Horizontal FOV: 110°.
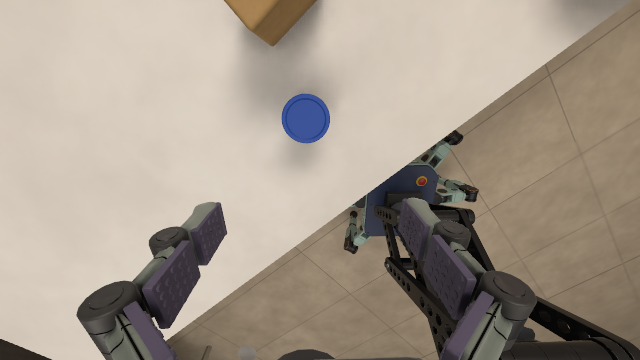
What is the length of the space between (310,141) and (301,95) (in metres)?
0.06

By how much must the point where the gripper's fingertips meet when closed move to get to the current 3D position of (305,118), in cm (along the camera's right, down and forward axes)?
(-1.5, -10.3, 16.2)

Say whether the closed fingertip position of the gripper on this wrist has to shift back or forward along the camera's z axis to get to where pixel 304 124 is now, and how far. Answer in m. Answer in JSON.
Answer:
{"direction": "forward", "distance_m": 0.165}

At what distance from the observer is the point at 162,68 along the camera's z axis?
0.34 meters

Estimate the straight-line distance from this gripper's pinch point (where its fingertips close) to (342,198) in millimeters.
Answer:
307

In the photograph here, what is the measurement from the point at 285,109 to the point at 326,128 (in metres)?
0.06

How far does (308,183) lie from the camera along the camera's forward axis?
42.6 centimetres

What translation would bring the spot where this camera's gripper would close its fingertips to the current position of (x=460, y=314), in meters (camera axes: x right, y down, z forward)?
(0.059, 0.031, -0.051)

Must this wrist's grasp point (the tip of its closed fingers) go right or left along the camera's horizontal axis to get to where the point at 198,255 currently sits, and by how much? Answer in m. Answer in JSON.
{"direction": "left", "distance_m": 0.056}

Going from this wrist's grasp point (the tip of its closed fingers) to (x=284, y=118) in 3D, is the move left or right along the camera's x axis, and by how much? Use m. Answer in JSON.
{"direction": "left", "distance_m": 0.042}

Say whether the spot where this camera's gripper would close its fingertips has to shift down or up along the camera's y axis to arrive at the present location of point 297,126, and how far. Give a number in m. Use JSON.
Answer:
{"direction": "up", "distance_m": 0.093}

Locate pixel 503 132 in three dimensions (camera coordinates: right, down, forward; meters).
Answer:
(0.987, -0.255, 1.215)

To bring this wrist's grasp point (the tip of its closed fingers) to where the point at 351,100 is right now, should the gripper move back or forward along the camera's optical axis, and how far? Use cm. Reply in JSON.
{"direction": "forward", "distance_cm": 22.8}

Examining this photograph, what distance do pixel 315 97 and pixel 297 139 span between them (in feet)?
0.20

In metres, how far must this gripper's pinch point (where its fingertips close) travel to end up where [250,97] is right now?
0.29

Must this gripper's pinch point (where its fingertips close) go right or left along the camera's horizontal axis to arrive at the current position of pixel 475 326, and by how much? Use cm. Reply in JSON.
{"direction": "right", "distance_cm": 4.9}

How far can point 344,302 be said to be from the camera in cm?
173.1

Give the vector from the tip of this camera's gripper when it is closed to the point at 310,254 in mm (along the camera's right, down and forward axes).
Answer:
(-60, 482, 1389)

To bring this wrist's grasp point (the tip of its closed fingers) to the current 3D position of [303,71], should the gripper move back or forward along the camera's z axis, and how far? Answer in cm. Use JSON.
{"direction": "forward", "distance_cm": 20.9}

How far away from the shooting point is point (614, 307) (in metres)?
1.84
